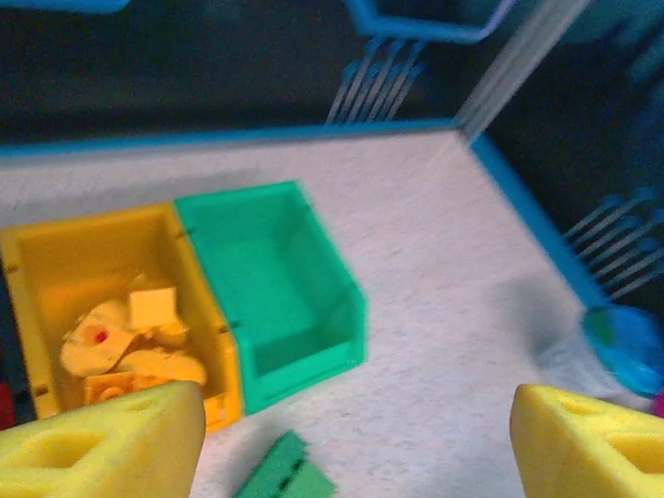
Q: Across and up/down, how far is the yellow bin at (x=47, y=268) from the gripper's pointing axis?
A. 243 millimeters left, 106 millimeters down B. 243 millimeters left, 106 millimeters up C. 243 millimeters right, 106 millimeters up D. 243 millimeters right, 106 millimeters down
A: A
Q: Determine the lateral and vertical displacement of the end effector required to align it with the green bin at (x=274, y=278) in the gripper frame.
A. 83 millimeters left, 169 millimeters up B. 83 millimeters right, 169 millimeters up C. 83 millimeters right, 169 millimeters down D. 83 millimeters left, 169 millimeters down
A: D
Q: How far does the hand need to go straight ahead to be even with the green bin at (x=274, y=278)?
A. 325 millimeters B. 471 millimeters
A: A
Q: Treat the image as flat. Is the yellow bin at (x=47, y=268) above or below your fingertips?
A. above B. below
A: A
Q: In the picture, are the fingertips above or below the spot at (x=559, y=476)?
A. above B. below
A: A
